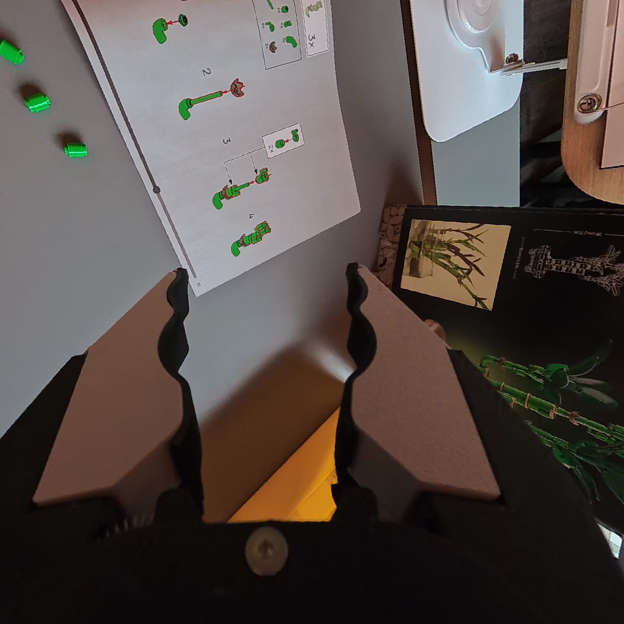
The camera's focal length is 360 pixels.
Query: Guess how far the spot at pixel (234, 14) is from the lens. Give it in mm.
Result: Its depth is about 223 millimetres.
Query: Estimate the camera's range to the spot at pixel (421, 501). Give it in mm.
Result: Estimated at 65 millimetres.
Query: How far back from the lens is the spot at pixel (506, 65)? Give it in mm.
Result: The camera is 376 millimetres from the spot at pixel (506, 65).
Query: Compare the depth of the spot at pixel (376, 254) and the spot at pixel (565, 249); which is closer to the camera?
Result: The spot at pixel (565, 249), by the look of it.
